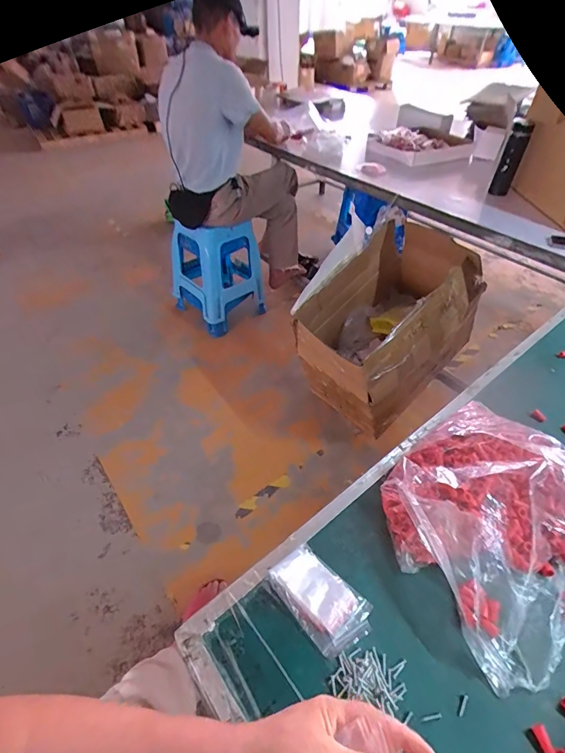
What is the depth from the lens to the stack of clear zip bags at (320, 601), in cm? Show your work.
Edges: (287, 555), (356, 642)
True size across the view ≈ 13.5 cm
Size in pixels = sqrt((356 - 287)^2 + (642 - 555)^2) = 111 px
Focal length ≈ 390 px
Depth = focal length * true size / size in pixels = 390 * 13.5 / 111 = 47.4 cm
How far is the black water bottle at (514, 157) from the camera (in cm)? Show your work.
Edges: (525, 119), (496, 196)
True size across the view ≈ 29.8 cm
Size in pixels = sqrt((525 - 496)^2 + (196 - 119)^2) = 82 px
Depth = focal length * true size / size in pixels = 390 * 29.8 / 82 = 141.7 cm
